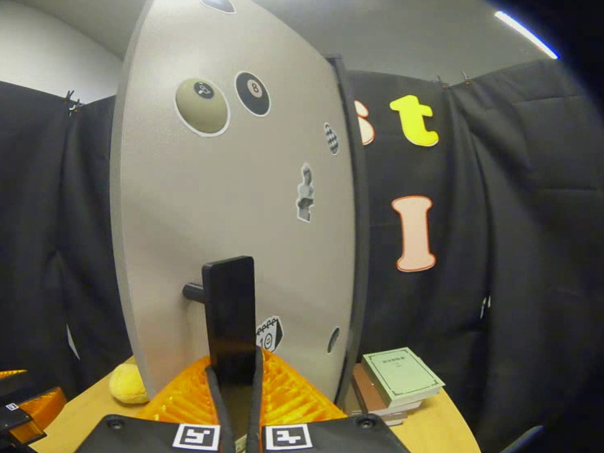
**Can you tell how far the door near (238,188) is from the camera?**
16.4 cm

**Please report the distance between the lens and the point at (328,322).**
31.7 cm

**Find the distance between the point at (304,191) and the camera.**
24.7 cm

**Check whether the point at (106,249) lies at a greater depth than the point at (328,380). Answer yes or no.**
Yes

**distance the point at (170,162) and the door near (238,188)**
5.4 cm

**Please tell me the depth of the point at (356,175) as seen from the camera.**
38.5 cm

